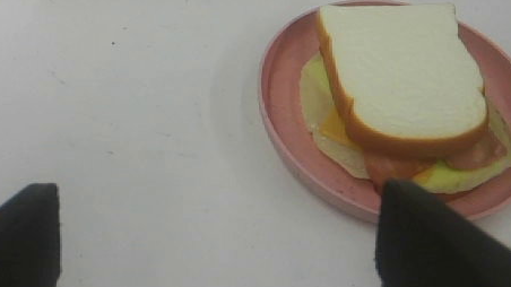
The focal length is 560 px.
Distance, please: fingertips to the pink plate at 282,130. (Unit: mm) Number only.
306
